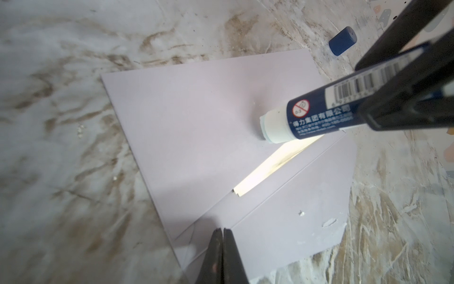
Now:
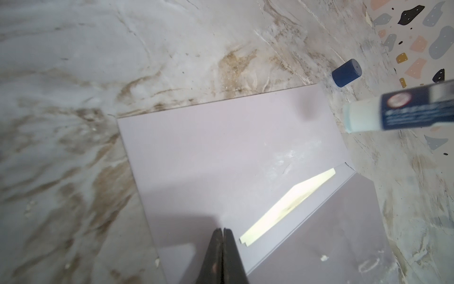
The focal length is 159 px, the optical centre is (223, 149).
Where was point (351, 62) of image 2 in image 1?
[346, 30]
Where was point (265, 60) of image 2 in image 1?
[266, 25]
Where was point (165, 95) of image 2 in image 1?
[180, 49]
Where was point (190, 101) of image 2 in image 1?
[202, 56]
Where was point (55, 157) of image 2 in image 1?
[95, 92]
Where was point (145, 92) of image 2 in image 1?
[163, 45]
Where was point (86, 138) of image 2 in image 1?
[118, 79]
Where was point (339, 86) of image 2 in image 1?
[335, 54]
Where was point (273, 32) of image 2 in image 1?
[273, 0]
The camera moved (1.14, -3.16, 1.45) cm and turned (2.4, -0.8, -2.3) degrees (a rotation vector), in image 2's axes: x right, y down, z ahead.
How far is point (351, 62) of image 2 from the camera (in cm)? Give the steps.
In image 1: (346, 30)
Lens distortion: small, but non-square pixels can throw off triangulation
Depth by eye ≈ 20.9 cm
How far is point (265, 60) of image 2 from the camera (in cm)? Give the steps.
In image 1: (266, 25)
Lens distortion: small, but non-square pixels can throw off triangulation
Depth by eye ≈ 16.5 cm
